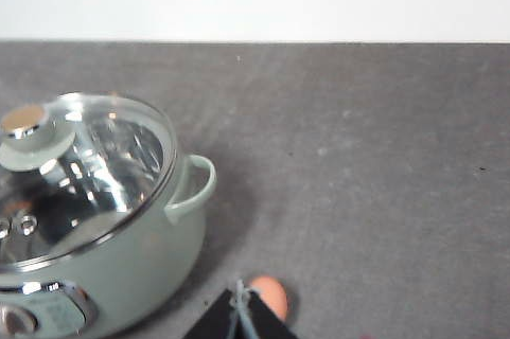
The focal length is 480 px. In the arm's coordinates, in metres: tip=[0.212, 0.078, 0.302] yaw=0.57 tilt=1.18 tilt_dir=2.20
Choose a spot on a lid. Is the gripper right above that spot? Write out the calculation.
Lid: pixel (38, 190)
Spot straight below the gripper: below the picture
Offset right in the picture ≈ -0.248 m
Offset up in the picture ≈ 0.308 m
Picture right, in the arm's axes = (cos(yaw), sin(yaw)) = (cos(0.57), sin(0.57)) = (0.842, 0.540)
Picture up, in the arm's axes = (-sin(yaw), cos(yaw)) = (-0.540, 0.842)
Move = offset right × picture right + offset up × picture up = -0.248 × (0.842, 0.540) + 0.308 × (-0.540, 0.842) = (-0.375, 0.125) m
New position = tip + move = (0.212, 0.078) + (-0.375, 0.125) = (-0.163, 0.203) m
Distance to move = √((-0.375)² + 0.125²) = 0.395 m
Lined up (within 0.02 m)? 0.395 ≥ 0.02, so no
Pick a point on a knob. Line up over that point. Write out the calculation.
Knob: pixel (13, 320)
Spot straight below the gripper: below the picture
Offset right in the picture ≈ -0.214 m
Offset up in the picture ≈ 0.141 m
Picture right, in the arm's axes = (cos(yaw), sin(yaw)) = (cos(0.57), sin(0.57)) = (0.842, 0.540)
Picture up, in the arm's axes = (-sin(yaw), cos(yaw)) = (-0.540, 0.842)
Move = offset right × picture right + offset up × picture up = -0.214 × (0.842, 0.540) + 0.141 × (-0.540, 0.842) = (-0.256, 0.003) m
New position = tip + move = (0.212, 0.078) + (-0.256, 0.003) = (-0.044, 0.081) m
Distance to move = √((-0.256)² + 0.003²) = 0.256 m
Lined up before the move (within 0.02 m)? 0.256 ≥ 0.02, so no
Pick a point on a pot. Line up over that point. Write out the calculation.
Pot: pixel (62, 221)
Spot straight below the gripper: below the picture
Offset right in the picture ≈ -0.233 m
Offset up in the picture ≈ 0.294 m
Picture right, in the arm's axes = (cos(yaw), sin(yaw)) = (cos(0.57), sin(0.57)) = (0.842, 0.540)
Picture up, in the arm's axes = (-sin(yaw), cos(yaw)) = (-0.540, 0.842)
Move = offset right × picture right + offset up × picture up = -0.233 × (0.842, 0.540) + 0.294 × (-0.540, 0.842) = (-0.355, 0.122) m
New position = tip + move = (0.212, 0.078) + (-0.355, 0.122) = (-0.143, 0.200) m
Distance to move = √((-0.355)² + 0.122²) = 0.375 m
Lined up before the move (within 0.02 m)? 0.375 ≥ 0.02, so no
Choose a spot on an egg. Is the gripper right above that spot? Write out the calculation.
Egg: pixel (271, 292)
Spot straight below the gripper: below the picture
Offset right in the picture ≈ -0.005 m
Offset up in the picture ≈ 0.180 m
Picture right, in the arm's axes = (cos(yaw), sin(yaw)) = (cos(0.57), sin(0.57)) = (0.842, 0.540)
Picture up, in the arm's axes = (-sin(yaw), cos(yaw)) = (-0.540, 0.842)
Move = offset right × picture right + offset up × picture up = -0.005 × (0.842, 0.540) + 0.180 × (-0.540, 0.842) = (-0.101, 0.149) m
New position = tip + move = (0.212, 0.078) + (-0.101, 0.149) = (0.111, 0.227) m
Distance to move = √((-0.101)² + 0.149²) = 0.180 m
Lined up (within 0.02 m)? 0.180 ≥ 0.02, so no
